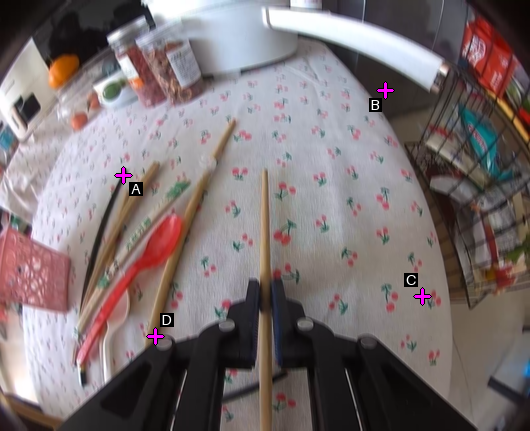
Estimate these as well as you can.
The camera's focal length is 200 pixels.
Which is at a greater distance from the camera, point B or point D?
point B

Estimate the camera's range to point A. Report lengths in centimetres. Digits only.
18.0

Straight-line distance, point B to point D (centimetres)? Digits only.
73.8

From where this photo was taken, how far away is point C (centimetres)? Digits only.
10.9

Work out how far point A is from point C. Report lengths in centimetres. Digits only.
30.0

